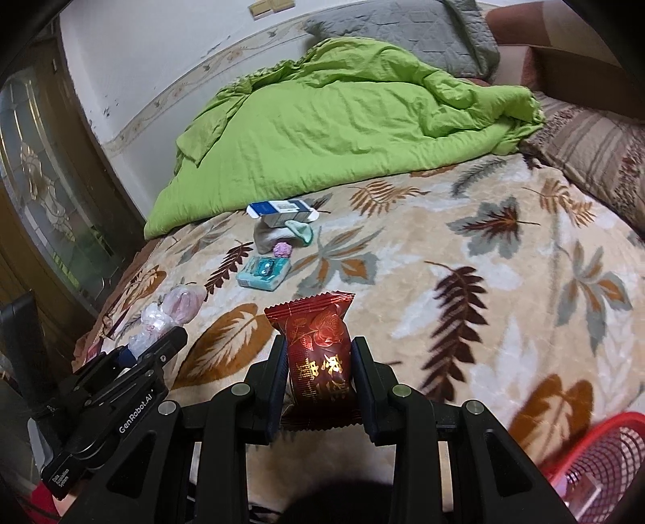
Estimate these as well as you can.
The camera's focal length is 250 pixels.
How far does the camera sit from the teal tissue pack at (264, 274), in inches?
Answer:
14.1 in
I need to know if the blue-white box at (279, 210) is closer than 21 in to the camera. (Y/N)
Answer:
Y
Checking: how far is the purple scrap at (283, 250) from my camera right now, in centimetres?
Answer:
38.1 cm
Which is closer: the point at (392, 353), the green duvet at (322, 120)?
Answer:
the point at (392, 353)
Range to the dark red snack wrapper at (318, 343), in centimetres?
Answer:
10.9 cm
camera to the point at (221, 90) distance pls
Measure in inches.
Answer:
24.2 in
